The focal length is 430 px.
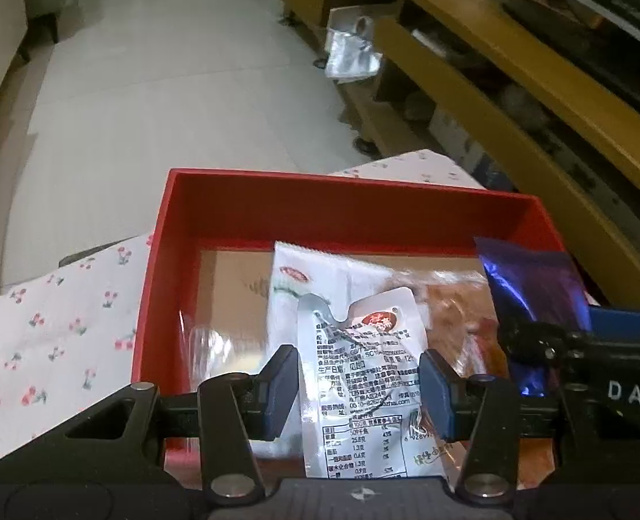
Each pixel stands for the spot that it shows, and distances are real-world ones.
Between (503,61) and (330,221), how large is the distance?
29.2 cm

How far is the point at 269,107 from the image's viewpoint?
3.244 feet

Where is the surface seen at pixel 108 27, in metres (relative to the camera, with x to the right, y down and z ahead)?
(-0.793, -0.839, 1.261)

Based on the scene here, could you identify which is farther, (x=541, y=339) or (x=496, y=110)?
(x=496, y=110)

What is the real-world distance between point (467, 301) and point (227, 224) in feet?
0.595

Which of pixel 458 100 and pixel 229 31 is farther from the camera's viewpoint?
pixel 229 31

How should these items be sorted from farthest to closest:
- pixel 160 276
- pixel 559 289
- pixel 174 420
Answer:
pixel 160 276 → pixel 559 289 → pixel 174 420

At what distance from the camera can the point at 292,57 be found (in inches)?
46.85

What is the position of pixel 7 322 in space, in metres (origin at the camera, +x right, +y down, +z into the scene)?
(-0.228, 0.043, 0.248)

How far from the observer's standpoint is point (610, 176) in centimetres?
39.6

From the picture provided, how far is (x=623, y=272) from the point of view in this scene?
1.135 feet

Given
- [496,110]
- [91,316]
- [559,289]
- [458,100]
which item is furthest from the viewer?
[458,100]

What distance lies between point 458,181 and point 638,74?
416 millimetres

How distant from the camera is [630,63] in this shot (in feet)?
1.687

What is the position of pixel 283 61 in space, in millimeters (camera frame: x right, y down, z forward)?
(-117, -581, 1162)

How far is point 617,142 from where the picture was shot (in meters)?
0.324

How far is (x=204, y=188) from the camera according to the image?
28.6 centimetres

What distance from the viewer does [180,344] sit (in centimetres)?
25.3

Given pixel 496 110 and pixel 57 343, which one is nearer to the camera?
pixel 57 343

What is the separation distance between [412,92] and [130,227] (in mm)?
575

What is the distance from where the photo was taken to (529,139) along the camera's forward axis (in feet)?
1.454

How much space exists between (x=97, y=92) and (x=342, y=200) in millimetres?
984

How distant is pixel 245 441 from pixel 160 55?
1.325 m
